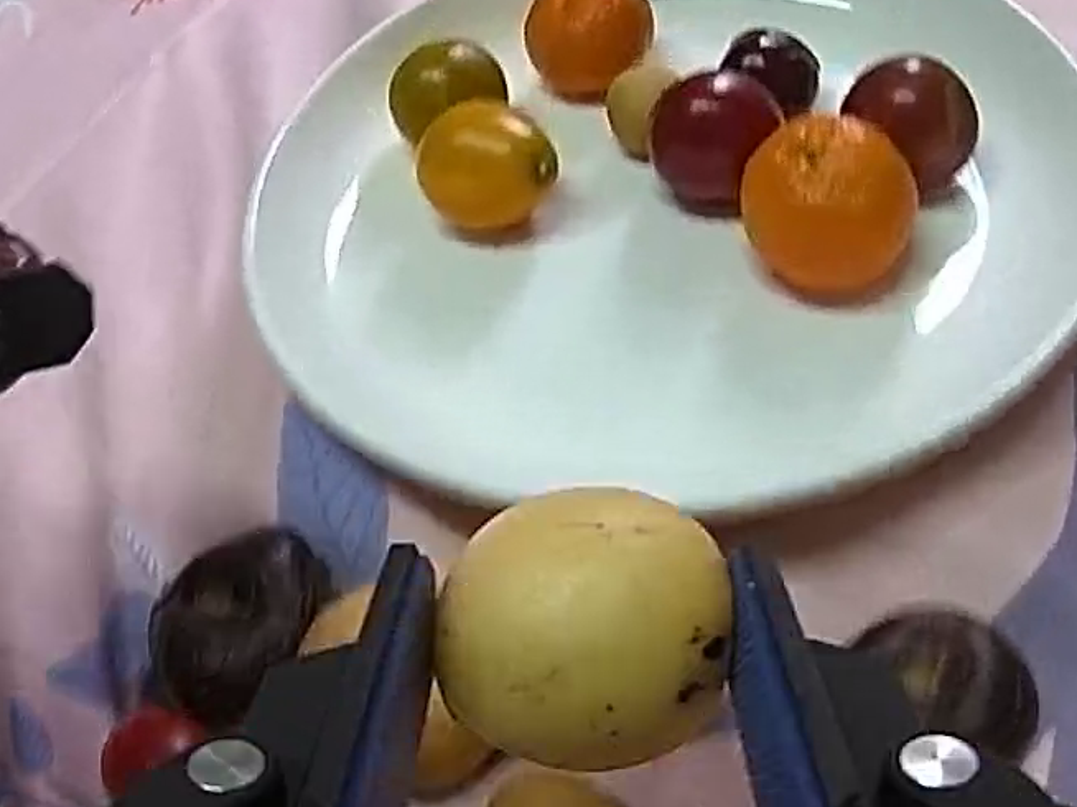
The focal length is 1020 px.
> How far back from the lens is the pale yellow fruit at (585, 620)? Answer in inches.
roughly 4.4 inches
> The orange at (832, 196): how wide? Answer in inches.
roughly 1.8 inches
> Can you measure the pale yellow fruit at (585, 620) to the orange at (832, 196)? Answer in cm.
roughly 16.5 centimetres
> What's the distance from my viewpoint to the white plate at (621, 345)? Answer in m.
roughly 0.273 metres
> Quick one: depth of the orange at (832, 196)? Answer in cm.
roughly 25.0 centimetres
